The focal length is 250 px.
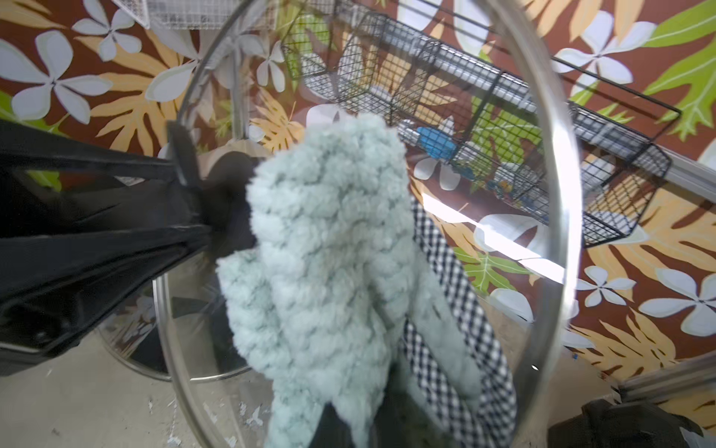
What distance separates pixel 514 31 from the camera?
90mm

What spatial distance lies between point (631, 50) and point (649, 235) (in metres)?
0.286

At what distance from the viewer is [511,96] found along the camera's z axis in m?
0.410

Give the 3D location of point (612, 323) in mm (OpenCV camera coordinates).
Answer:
(545, 198, 532)

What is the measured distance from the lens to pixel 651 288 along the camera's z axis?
467 mm

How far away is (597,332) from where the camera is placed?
55.8 cm

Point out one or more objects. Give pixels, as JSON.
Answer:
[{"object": "nubby cloth", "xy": [321, 252]}]

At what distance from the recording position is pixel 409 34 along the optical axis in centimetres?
44.1

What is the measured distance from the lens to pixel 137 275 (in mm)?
116

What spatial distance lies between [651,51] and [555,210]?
466 mm

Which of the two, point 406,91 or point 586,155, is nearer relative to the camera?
point 586,155

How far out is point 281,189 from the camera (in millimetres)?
61

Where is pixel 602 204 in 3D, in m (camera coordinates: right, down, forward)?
(0.434, -0.031, 0.443)

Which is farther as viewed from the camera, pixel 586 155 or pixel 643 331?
pixel 643 331

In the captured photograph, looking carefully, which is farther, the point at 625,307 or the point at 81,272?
the point at 625,307

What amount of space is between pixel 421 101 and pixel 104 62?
61.1cm

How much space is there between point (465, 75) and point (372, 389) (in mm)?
490

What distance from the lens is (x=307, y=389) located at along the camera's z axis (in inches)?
2.82
